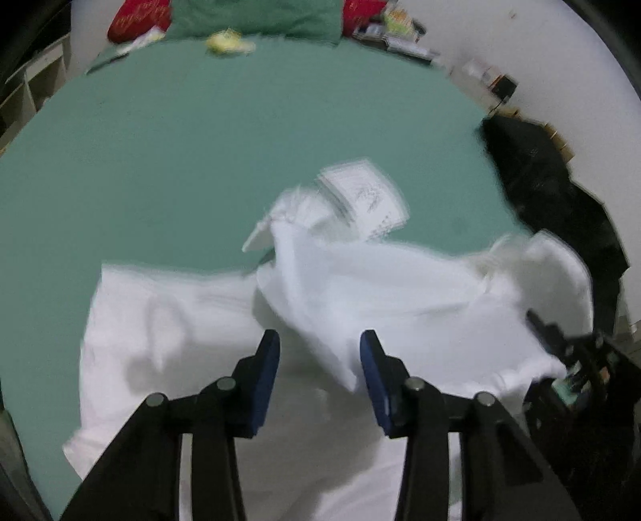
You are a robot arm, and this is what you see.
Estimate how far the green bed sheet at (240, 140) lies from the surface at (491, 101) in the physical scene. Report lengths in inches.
81.7 inches
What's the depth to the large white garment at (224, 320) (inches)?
5.9 inches
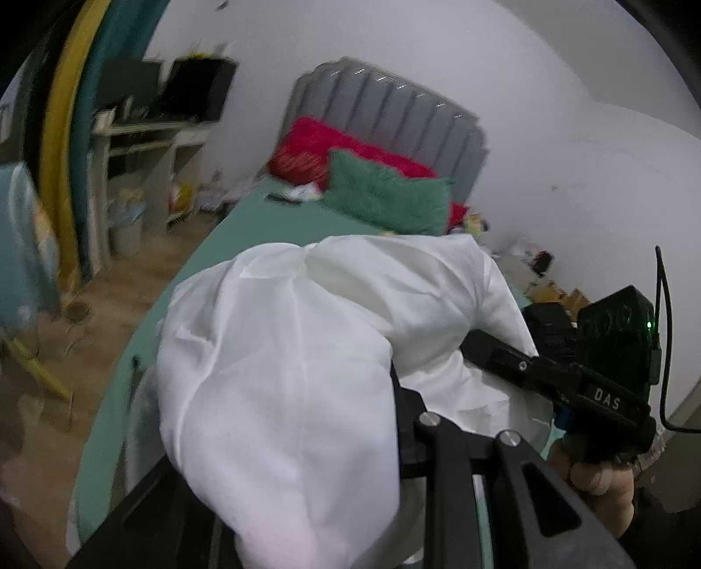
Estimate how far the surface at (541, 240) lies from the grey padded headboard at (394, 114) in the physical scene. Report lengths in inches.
82.3 inches
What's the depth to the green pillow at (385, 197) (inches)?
49.6 inches
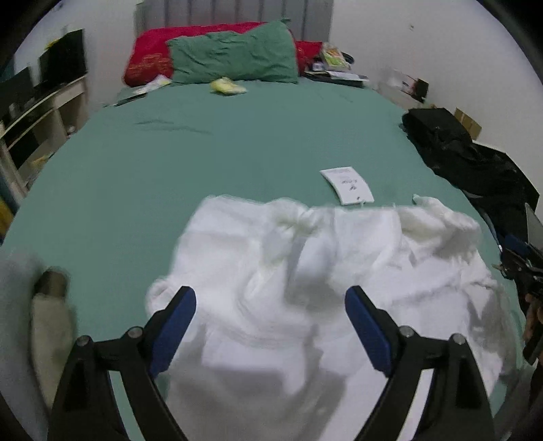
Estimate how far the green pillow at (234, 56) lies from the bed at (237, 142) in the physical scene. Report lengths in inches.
29.1 inches
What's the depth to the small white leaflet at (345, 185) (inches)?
11.9 inches
